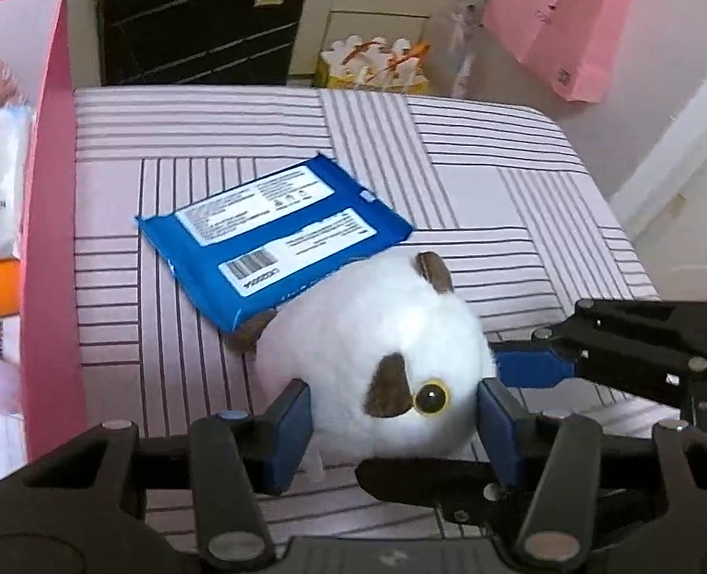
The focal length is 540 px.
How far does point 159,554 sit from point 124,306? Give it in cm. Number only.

22.6

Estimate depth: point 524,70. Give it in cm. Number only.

101.7

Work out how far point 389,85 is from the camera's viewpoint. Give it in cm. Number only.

118.1

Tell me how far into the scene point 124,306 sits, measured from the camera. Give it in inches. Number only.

10.3

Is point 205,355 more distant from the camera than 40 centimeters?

no

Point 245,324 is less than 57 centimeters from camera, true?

yes

